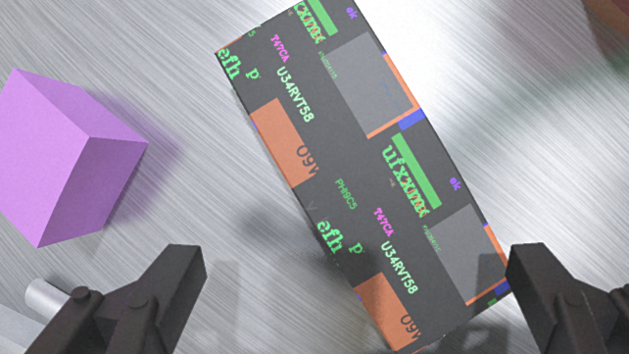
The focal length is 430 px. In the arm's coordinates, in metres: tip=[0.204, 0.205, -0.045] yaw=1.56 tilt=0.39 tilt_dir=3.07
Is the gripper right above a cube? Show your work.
Cube: pixel (53, 158)
Where the gripper would land: (353, 248)
Error right in the picture ≈ -0.095 m
Error up in the picture ≈ 0.026 m
Picture right, in the arm's axes = (cos(yaw), sin(yaw)) = (cos(1.56), sin(1.56)) = (0.011, 1.000)
Picture up, in the arm's axes = (-sin(yaw), cos(yaw)) = (-1.000, 0.011)
Move = error right × picture right + error up × picture up = -0.095 × (0.011, 1.000) + 0.026 × (-1.000, 0.011) = (-0.027, -0.095) m
Target = tip + move = (0.204, 0.205) + (-0.027, -0.095) = (0.177, 0.110) m
Distance to move = √((-0.027)² + (-0.095)²) = 0.099 m
Lined up (within 0.02 m)? 0.099 ≥ 0.02, so no
